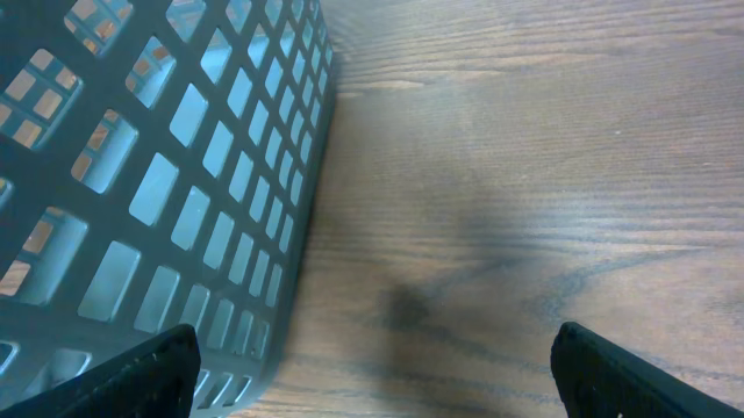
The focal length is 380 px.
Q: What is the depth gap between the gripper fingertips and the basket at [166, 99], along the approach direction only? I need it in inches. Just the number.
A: 2.7
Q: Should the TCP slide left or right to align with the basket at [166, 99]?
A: left
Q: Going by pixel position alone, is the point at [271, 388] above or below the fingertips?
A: below
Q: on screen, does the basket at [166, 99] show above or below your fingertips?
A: above
